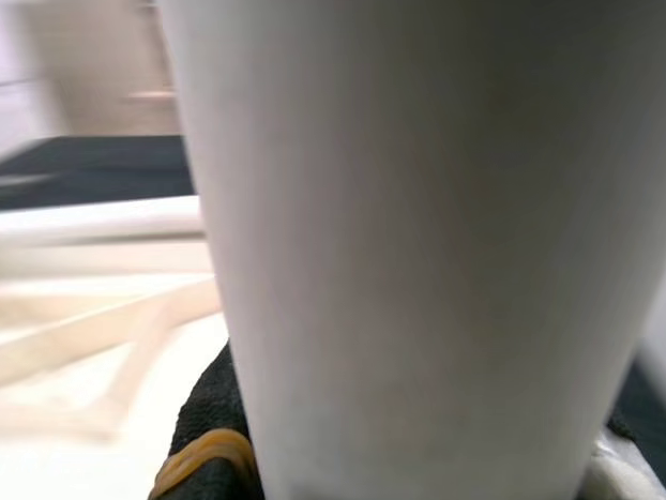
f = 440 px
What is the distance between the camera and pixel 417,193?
about 4.3 centimetres
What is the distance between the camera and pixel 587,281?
about 4.9 centimetres
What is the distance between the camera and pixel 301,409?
about 6.2 centimetres
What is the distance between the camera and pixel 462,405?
about 5.6 centimetres
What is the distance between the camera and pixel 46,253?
about 34.4 centimetres
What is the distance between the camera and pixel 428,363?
about 5.3 centimetres
